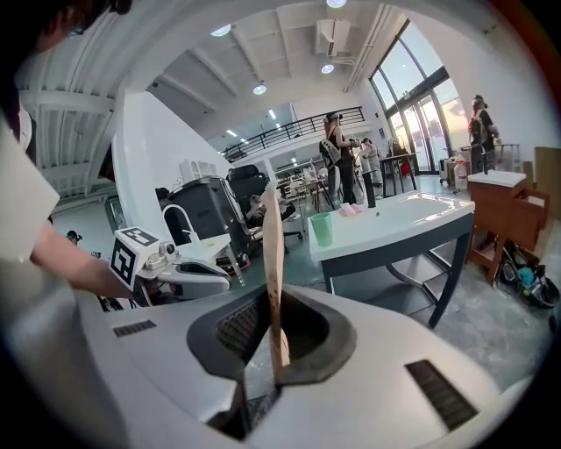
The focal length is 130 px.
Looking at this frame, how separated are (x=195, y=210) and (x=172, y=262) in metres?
1.216

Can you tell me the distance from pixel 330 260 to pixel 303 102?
713.7 centimetres

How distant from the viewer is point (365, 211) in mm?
585

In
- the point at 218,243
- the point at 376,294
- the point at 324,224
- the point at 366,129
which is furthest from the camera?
the point at 366,129

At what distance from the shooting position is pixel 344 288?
0.605 m

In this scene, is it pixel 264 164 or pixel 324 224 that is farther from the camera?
pixel 264 164

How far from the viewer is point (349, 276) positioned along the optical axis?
66.8cm

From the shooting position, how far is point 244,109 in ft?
15.756

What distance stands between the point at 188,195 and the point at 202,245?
2.117 feet

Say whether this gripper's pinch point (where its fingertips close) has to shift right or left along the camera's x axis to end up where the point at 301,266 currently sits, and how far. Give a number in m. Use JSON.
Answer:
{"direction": "right", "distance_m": 0.204}

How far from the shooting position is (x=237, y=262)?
1.311 metres

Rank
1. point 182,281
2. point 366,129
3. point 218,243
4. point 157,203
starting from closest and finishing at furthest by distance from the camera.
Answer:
point 182,281 → point 218,243 → point 157,203 → point 366,129

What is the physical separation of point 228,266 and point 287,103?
6866 mm

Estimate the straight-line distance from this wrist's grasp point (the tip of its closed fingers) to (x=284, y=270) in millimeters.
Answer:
1162

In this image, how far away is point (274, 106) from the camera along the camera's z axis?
489.1 centimetres

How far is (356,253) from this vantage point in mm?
351

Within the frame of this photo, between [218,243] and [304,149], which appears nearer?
[218,243]

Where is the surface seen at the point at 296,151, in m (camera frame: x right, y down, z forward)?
(0.787, -3.254, 5.720)

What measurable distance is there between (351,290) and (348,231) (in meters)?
0.352

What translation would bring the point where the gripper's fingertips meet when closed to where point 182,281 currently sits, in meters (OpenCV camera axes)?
(-0.127, 0.031, 0.043)

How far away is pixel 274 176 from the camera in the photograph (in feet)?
19.860

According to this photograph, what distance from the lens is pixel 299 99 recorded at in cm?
472.4

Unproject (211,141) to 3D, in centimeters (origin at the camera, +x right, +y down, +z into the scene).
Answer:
(-326.6, -382.0, 539.3)

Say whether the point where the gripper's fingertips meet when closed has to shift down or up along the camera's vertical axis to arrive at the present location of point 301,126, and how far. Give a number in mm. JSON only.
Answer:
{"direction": "up", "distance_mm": 4376}

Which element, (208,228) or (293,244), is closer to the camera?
(208,228)

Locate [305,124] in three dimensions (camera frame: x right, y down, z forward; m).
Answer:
(1.171, -4.432, 5.200)

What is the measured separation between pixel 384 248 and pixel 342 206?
407mm
